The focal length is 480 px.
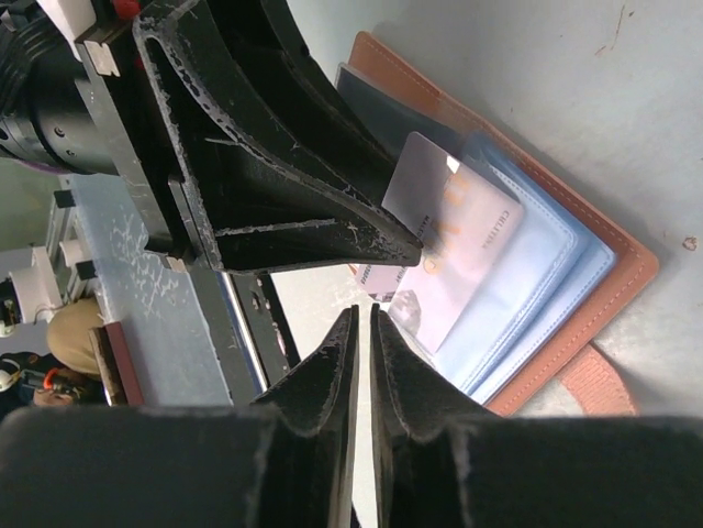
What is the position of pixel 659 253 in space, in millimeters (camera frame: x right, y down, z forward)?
(97, -3, 144)

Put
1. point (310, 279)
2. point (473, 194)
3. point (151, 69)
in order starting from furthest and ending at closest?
point (310, 279) → point (473, 194) → point (151, 69)

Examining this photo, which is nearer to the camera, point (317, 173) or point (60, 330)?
point (317, 173)

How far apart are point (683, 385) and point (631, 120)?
86mm

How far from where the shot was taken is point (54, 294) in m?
0.948

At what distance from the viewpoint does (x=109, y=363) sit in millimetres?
668

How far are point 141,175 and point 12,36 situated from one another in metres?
0.064

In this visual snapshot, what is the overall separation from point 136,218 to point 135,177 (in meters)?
0.410

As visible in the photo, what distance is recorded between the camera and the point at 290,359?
342 mm

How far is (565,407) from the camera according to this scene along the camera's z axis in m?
0.181

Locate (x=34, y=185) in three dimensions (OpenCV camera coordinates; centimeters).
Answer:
(-106.6, -26.5, 162.1)

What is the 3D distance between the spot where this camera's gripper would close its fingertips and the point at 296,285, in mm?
170

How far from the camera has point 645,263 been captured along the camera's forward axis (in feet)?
0.481

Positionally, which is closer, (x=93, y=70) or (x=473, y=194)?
(x=93, y=70)

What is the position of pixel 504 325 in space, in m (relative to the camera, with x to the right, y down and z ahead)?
(0.058, 0.023, 0.177)

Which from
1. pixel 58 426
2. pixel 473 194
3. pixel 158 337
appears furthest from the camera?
pixel 158 337

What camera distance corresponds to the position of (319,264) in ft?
0.635

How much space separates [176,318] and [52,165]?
1.118 ft

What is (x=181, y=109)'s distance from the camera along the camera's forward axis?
13.9 centimetres

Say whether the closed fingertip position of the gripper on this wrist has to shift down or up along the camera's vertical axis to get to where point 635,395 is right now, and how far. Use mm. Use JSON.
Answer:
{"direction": "down", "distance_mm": 29}

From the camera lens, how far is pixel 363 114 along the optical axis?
219 millimetres

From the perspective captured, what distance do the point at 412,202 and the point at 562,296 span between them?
0.070 meters

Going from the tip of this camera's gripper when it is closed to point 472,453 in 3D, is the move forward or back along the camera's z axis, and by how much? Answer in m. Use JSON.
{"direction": "back", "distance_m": 0.118}

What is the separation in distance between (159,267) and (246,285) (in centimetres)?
18.5

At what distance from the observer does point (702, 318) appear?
0.139m

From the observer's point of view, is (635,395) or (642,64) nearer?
(642,64)

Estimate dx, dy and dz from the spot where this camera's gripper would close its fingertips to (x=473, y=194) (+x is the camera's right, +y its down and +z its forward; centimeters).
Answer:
(4.1, -4.2, 2.3)
